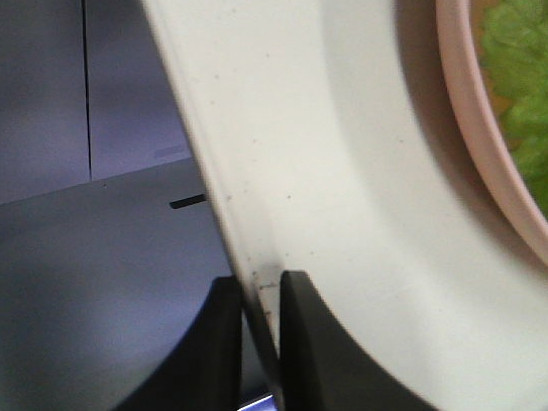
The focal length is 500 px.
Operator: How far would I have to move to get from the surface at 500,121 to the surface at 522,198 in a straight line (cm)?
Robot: ~2.5 centimeters
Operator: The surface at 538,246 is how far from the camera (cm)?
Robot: ~15.7 centimeters
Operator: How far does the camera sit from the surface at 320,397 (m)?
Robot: ~0.072 meters
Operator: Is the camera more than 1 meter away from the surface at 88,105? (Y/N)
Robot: N
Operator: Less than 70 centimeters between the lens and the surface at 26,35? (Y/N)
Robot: Y
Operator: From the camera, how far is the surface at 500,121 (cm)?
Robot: ~15.7 centimeters
